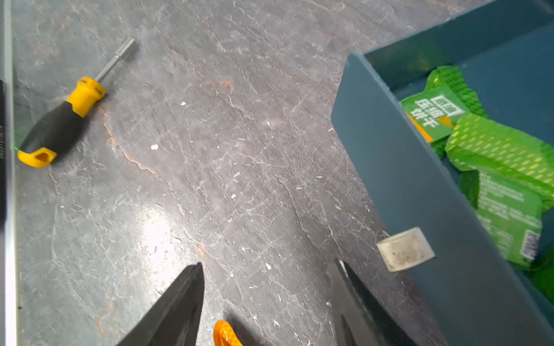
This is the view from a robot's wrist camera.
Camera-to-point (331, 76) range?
26.8 centimetres
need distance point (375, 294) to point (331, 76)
22.2 centimetres
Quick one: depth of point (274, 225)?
21.5 centimetres
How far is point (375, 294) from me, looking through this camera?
20.0 centimetres
